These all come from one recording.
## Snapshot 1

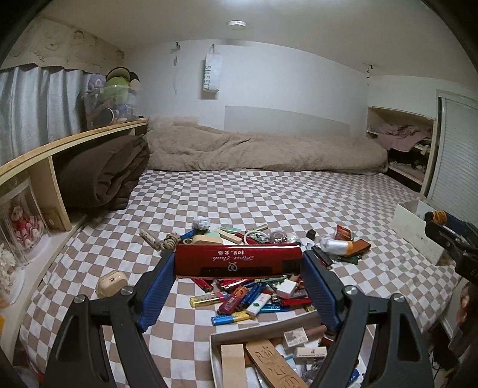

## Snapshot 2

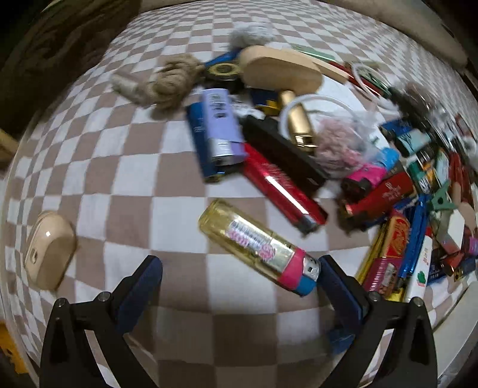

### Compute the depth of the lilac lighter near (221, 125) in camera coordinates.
119 mm

